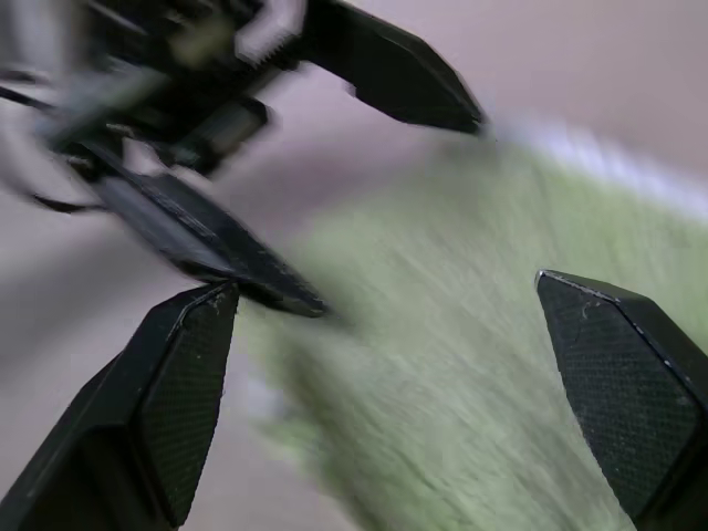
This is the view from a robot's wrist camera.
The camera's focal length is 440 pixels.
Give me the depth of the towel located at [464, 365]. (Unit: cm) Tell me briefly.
11.7 cm or so.

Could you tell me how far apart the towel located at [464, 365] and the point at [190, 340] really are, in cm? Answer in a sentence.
The distance is about 7.4 cm.

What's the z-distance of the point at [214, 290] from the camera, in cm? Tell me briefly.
Approximately 8.6 cm.

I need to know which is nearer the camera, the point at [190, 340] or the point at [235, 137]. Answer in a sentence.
The nearer one is the point at [190, 340].

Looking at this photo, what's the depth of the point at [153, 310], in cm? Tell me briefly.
Roughly 7.5 cm from the viewpoint.

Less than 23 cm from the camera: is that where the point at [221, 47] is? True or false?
True.

